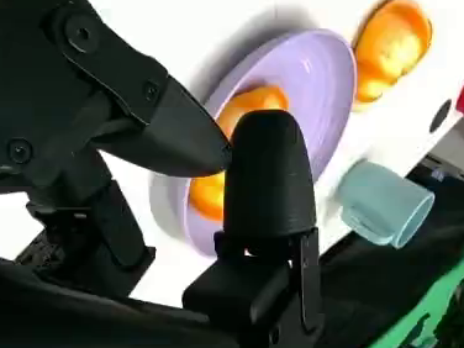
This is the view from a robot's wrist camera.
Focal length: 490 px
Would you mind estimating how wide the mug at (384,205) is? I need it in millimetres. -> 115
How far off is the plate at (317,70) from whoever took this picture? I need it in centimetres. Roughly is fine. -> 38
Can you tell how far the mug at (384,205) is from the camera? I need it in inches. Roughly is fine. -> 22
